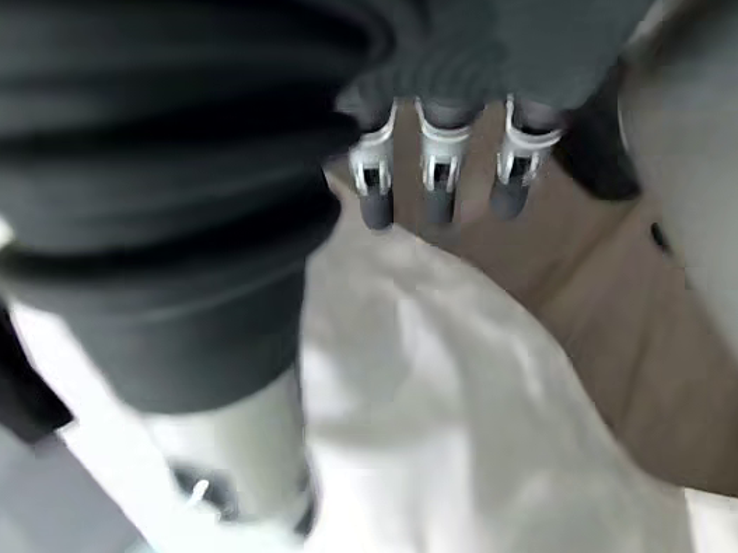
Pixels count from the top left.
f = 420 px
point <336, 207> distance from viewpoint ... 7.2 cm.
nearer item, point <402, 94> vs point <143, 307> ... Point <143, 307>.
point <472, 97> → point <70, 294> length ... 7.8 cm.
